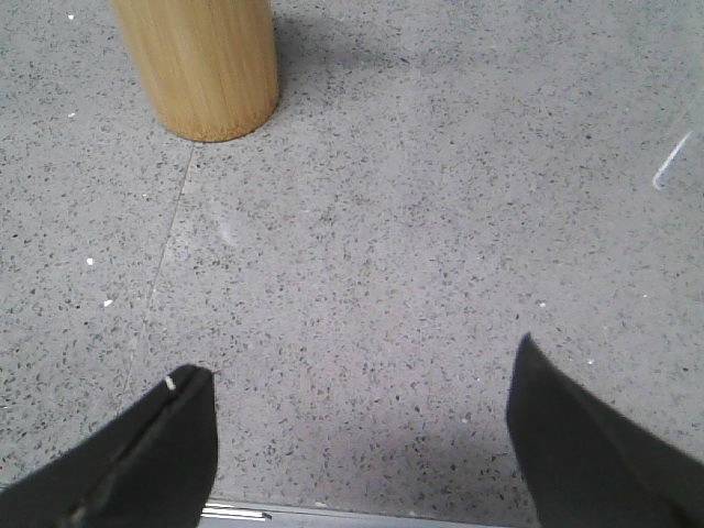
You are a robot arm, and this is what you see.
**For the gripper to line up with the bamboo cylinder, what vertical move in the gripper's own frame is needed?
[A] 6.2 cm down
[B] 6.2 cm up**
B

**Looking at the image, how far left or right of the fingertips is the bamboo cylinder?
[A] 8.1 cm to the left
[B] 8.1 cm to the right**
A

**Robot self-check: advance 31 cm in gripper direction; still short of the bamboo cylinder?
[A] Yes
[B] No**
B

